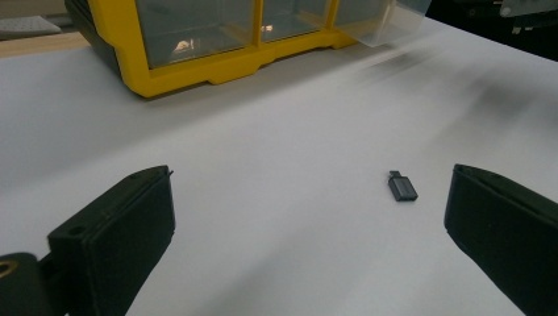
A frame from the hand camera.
point (317,125) or point (238,237) nearer to camera
Options: point (317,125) | point (238,237)
point (238,237)
How far does point (217,94) sit from point (441,119)?
Options: 32.8cm | 10.9cm | 22.7cm | 15.7cm
22.7cm
Is point (287,299) less than 30cm out from the lens?
Options: Yes | No
Yes
From this vantage point, how far off is point (441,119)?
Options: 29.2cm | 18.5cm
29.2cm
Tell me the distance between point (317,125) and point (291,66).
Options: 19.1cm | 11.3cm | 6.7cm | 32.2cm
11.3cm
